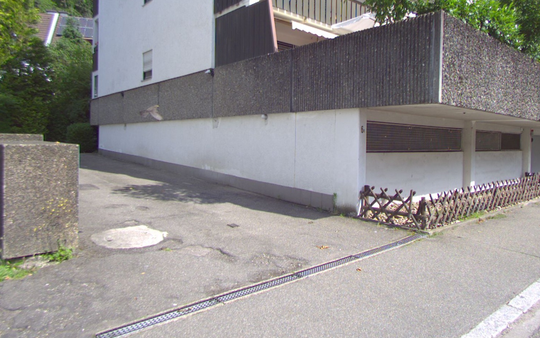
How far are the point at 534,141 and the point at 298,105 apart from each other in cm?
1286

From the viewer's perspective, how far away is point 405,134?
8.15 meters

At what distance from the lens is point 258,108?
345 inches

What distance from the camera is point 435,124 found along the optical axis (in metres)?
8.88

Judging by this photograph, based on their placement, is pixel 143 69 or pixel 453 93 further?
pixel 143 69

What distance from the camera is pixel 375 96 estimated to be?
6253 mm

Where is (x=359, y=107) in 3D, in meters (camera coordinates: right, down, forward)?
(1.62, -1.06, 6.67)

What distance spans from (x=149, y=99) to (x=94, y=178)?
4297 mm

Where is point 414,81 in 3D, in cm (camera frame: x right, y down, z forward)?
(224, -131, 567)

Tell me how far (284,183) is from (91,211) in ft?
12.6

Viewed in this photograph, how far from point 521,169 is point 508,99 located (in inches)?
290

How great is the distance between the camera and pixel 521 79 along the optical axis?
7.56 metres

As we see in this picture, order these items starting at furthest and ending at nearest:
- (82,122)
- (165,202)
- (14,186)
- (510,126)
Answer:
(82,122) → (510,126) → (165,202) → (14,186)

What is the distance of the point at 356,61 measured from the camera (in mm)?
6505

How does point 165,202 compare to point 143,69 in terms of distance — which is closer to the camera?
point 165,202

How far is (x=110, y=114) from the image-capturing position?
1728cm

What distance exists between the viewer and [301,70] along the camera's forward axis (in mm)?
7585

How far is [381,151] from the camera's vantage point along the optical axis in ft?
24.5

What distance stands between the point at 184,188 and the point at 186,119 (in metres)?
3.10

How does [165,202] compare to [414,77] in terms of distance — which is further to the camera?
[165,202]

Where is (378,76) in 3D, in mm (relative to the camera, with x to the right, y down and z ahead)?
(1828, -1492, 6191)

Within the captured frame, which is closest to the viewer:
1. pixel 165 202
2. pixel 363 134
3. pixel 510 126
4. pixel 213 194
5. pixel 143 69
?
pixel 363 134

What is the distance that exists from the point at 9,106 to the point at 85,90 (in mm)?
4122
